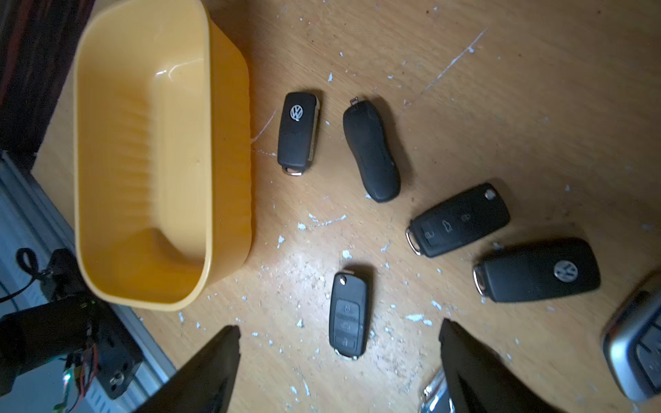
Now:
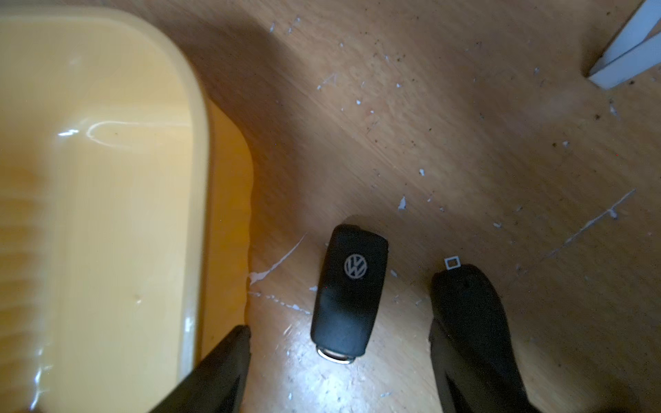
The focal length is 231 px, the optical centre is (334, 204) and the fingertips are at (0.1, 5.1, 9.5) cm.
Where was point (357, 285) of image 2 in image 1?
[298, 123]
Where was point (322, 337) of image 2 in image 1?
[282, 158]
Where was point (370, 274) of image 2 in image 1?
[305, 115]
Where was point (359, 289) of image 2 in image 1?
[299, 125]
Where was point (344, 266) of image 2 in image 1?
[290, 113]
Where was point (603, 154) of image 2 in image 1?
[463, 8]
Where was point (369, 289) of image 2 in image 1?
[305, 124]
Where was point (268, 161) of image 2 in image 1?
[253, 71]
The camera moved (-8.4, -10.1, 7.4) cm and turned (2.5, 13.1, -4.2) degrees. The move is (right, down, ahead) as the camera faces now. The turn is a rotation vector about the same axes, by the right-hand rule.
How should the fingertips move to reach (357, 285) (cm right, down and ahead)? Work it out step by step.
Match in image 1: (298, 123)
Lens distortion: small, but non-square pixels can throw off triangulation
Depth by eye: about 12.0 cm
Right of the camera: about 1.2 cm
Down from the camera: about 3.9 cm
Offset = (right, down, depth) - fingertips = (1.2, 3.9, 12.0) - (0.1, 5.1, 9.5) = (1.1, -1.2, 2.5) cm
Between the fingers? no
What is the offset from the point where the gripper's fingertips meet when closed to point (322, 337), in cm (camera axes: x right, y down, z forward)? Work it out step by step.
Match in image 1: (282, 158)
Lens distortion: small
Without the rotation = (282, 158) rotated by (-2.5, -13.1, 4.2) degrees = (227, 159)
Parallax in y = 159 - 337 = -178 px
Pixels from centre = 159 - 204 = -45 px
Depth = (focal length * move down - pixels from centre * move ahead) / parallax = (231 * (-10.1) - (-45) * 7.4) / (-178) = (-2333.1 - (-333)) / (-178) = -2000.1 / (-178) = 11.2 cm
Right of the camera: about -0.6 cm
Down from the camera: about 6.0 cm
Offset = (right, down, depth) - fingertips = (-0.6, 6.0, 11.2) - (0.1, 5.1, 9.5) = (-0.7, 0.9, 1.7) cm
Between the fingers? maybe
